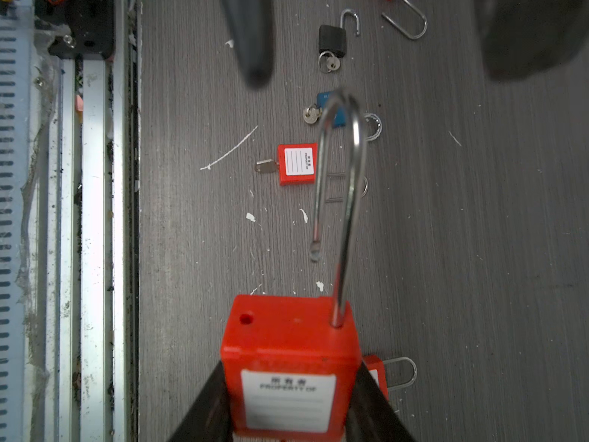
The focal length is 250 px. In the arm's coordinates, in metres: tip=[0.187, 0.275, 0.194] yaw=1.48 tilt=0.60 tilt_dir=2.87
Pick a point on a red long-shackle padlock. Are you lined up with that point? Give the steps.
Red long-shackle padlock: at (292, 334)
Where the gripper would land if lowered straight down: (287, 362)
Offset right in the image ~ 0.000 m
Offset up in the image ~ 0.016 m
Image right, in the arm's axes = (cos(yaw), sin(yaw)) = (cos(1.48), sin(1.48)) = (0.091, 0.996)
Image up, in the arm's axes = (-sin(yaw), cos(yaw)) = (-0.996, 0.091)
Move = offset right * image right + offset up * image up = 0.000 * (0.091, 0.996) + 0.016 * (-0.996, 0.091) = (-0.016, 0.001) m
New position = tip + move = (0.187, 0.275) + (-0.016, 0.001) = (0.171, 0.276) m
Length of the move = sqrt((-0.016)**2 + 0.001**2) = 0.016 m
Lined up (within 0.02 m)? 0.016 < 0.02, so yes
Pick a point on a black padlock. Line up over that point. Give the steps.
Black padlock: at (331, 39)
Where the gripper would land if lowered straight down: (287, 362)
Offset right in the image ~ 0.074 m
Offset up in the image ~ 0.269 m
Image right, in the arm's axes = (cos(yaw), sin(yaw)) = (cos(1.48), sin(1.48)) = (0.091, 0.996)
Image up, in the arm's axes = (-sin(yaw), cos(yaw)) = (-0.996, 0.091)
Move = offset right * image right + offset up * image up = 0.074 * (0.091, 0.996) + 0.269 * (-0.996, 0.091) = (-0.261, 0.098) m
New position = tip + move = (0.187, 0.275) + (-0.261, 0.098) = (-0.074, 0.373) m
Length of the move = sqrt((-0.261)**2 + 0.098**2) = 0.279 m
Lined up to begin with (within 0.02 m)? 0.279 >= 0.02, so no
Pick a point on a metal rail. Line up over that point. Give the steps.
Metal rail: at (96, 186)
Where the gripper would land if lowered straight down: (287, 362)
Offset right in the image ~ -0.176 m
Offset up in the image ~ 0.103 m
Image right, in the arm's axes = (cos(yaw), sin(yaw)) = (cos(1.48), sin(1.48)) = (0.091, 0.996)
Image up, in the arm's axes = (-sin(yaw), cos(yaw)) = (-0.996, 0.091)
Move = offset right * image right + offset up * image up = -0.176 * (0.091, 0.996) + 0.103 * (-0.996, 0.091) = (-0.119, -0.166) m
New position = tip + move = (0.187, 0.275) + (-0.119, -0.166) = (0.068, 0.109) m
Length of the move = sqrt((-0.119)**2 + (-0.166)**2) = 0.204 m
Lined up to begin with (within 0.02 m)? 0.204 >= 0.02, so no
